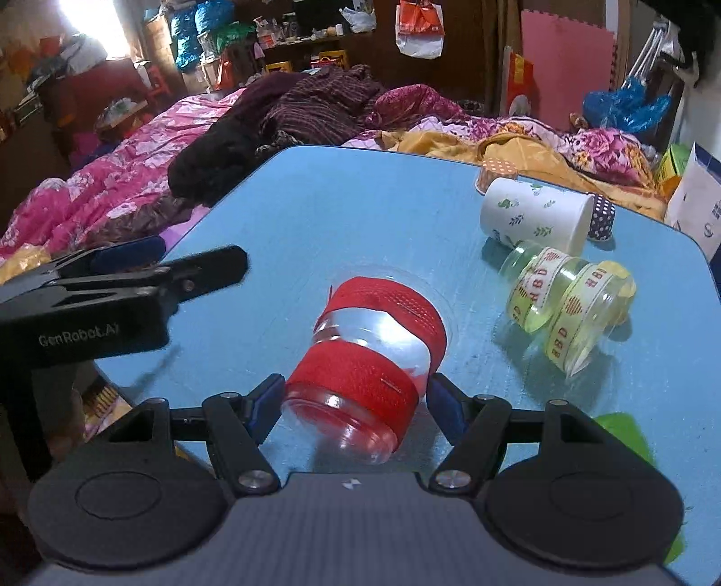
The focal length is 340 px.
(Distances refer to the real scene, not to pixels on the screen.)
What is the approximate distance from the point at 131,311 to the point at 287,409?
66 millimetres

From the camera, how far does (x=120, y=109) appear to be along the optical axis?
1.938 meters

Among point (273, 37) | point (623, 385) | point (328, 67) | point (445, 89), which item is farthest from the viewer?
point (273, 37)

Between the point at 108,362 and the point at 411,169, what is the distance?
378 mm

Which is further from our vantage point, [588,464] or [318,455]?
[318,455]

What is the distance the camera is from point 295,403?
116mm

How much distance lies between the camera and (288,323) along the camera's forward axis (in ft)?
0.803

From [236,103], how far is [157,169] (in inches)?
16.04

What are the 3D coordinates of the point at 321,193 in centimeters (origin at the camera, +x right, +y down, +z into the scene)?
(-3.8, -12.0, 35.5)

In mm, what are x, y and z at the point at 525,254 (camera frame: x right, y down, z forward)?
(107, -30, 193)

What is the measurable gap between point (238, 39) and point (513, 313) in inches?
127.65

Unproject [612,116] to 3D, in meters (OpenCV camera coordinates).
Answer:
(1.023, -0.743, 0.892)

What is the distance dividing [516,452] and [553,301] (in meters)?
0.086

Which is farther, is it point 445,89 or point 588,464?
point 445,89

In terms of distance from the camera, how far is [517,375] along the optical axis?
195 millimetres

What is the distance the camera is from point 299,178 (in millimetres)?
384

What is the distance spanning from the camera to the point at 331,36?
2.106 m

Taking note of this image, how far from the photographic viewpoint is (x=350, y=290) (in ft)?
0.462

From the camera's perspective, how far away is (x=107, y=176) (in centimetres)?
108.6

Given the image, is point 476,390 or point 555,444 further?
point 476,390

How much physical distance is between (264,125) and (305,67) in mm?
1942

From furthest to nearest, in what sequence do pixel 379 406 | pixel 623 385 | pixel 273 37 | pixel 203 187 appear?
pixel 273 37 > pixel 203 187 > pixel 623 385 > pixel 379 406

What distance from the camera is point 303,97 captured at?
105.5 centimetres
